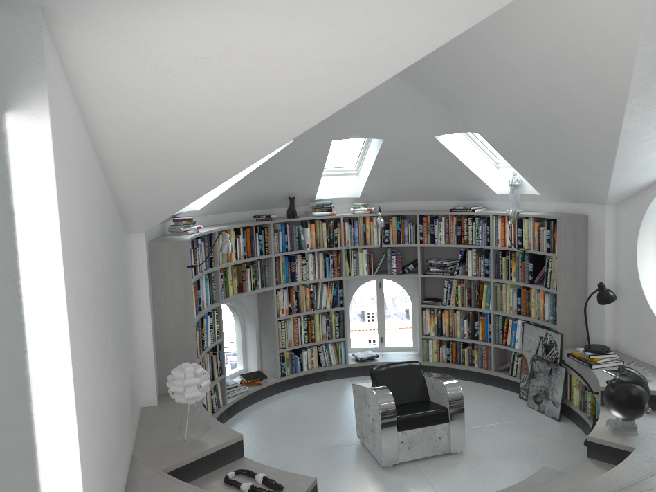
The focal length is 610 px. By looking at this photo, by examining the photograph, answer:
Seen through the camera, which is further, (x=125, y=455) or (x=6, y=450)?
(x=125, y=455)

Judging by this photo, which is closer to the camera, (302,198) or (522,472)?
(522,472)

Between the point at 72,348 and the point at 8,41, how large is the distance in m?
1.24

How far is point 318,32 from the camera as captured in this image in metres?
2.74

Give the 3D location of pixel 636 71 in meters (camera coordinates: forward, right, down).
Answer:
(3.45, 1.75, -0.99)

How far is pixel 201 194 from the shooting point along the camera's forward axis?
4.41m

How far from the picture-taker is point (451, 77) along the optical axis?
4.99 meters

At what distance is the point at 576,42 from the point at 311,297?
4707mm

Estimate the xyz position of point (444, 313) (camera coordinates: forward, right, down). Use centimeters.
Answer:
(754, 143, 82)

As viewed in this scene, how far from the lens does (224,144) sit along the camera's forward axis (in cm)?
369

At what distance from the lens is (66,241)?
8.45 ft

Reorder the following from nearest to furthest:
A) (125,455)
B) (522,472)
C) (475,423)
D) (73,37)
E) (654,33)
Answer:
(73,37), (654,33), (125,455), (522,472), (475,423)

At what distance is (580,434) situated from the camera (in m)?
5.89

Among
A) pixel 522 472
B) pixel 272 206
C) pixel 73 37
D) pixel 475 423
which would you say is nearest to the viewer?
pixel 73 37

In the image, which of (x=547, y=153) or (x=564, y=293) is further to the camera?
(x=564, y=293)

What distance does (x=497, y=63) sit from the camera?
14.0 ft

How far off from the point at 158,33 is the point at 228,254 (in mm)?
4176

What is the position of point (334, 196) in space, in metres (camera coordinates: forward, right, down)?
(7.65, 0.08, -0.61)

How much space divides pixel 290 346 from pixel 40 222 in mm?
5180

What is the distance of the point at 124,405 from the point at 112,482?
2.57 feet

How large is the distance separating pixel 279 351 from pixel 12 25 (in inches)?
213

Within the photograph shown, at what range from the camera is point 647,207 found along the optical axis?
561cm

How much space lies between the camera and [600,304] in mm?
5817
